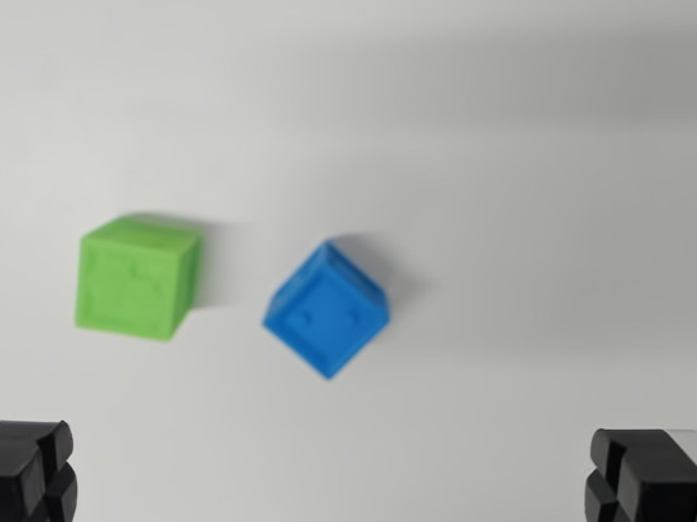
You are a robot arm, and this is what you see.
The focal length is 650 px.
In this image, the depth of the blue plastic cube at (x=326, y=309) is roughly 15 inches.
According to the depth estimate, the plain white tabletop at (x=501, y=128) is 16 inches from the camera.
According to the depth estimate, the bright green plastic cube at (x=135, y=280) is 14 inches from the camera.
